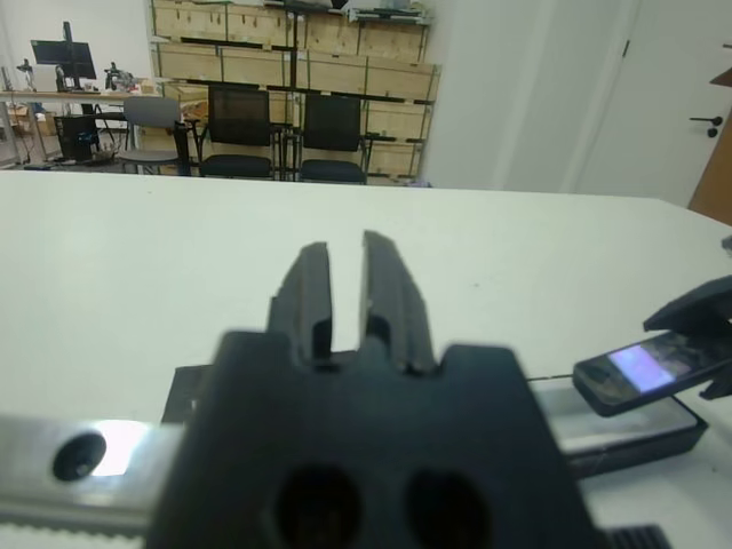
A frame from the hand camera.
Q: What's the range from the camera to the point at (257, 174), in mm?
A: I'd say 2189 mm.
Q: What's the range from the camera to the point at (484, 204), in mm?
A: I'd say 633 mm.
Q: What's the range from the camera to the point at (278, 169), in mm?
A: I'd say 2488 mm.
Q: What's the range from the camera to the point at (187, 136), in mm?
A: I'd say 2141 mm.
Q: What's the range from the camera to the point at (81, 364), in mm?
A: I'd say 213 mm.
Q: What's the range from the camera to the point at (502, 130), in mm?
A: I'd say 2455 mm.
